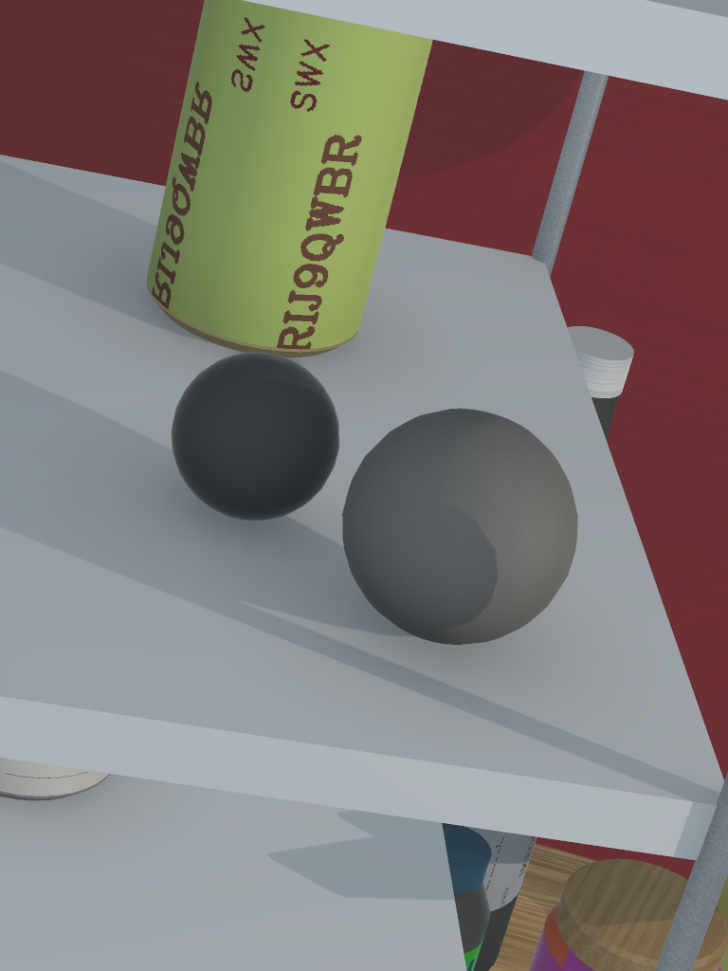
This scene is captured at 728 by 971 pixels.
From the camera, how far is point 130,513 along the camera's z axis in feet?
2.010

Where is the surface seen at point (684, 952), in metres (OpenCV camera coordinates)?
(0.076, 0.110, 0.572)

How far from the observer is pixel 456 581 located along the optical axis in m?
0.560

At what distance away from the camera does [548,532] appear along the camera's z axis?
56.6cm

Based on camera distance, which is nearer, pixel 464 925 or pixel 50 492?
pixel 50 492

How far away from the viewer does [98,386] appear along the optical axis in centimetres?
67.1

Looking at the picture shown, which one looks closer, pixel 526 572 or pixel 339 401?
pixel 526 572

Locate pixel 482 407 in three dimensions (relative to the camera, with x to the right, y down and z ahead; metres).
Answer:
(0.035, -0.023, 0.717)

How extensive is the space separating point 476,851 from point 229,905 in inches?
9.65

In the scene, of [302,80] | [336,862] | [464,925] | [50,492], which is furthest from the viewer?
[464,925]

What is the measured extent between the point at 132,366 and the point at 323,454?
0.101m

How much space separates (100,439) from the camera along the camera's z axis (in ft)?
2.112

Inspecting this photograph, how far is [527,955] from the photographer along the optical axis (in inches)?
43.73

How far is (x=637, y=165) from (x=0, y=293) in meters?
0.536

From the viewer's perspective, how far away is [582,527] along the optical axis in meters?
0.664

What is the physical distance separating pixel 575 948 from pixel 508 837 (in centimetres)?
16.2

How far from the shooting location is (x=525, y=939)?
3.678ft
